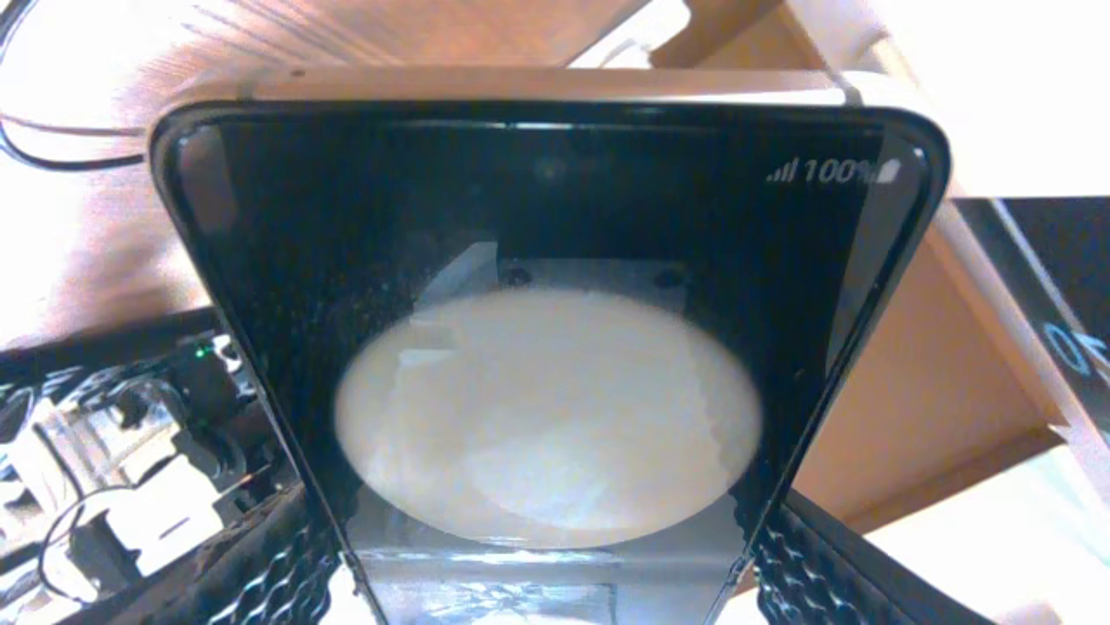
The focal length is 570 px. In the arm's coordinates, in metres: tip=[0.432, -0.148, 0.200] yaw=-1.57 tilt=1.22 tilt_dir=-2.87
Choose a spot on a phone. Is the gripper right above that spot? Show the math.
Phone: pixel (548, 268)
Spot straight below the gripper: (550, 512)
Offset right in the image ≈ 0.023 m
Offset up in the image ≈ 0.031 m
Image right, in the arm's axes = (cos(yaw), sin(yaw)) = (cos(-1.57), sin(-1.57)) = (0.001, -1.000)
Image up, in the arm's axes = (-sin(yaw), cos(yaw)) = (1.000, 0.001)
Move = offset right × image right + offset up × image up = 0.023 × (0.001, -1.000) + 0.031 × (1.000, 0.001) = (0.031, -0.023) m
Target = tip + move = (0.432, -0.148) + (0.031, -0.023) = (0.463, -0.171) m
Distance to move = √(0.031² + (-0.023)²) = 0.039 m
Lined up (within 0.02 m)? 0.039 ≥ 0.02, so no
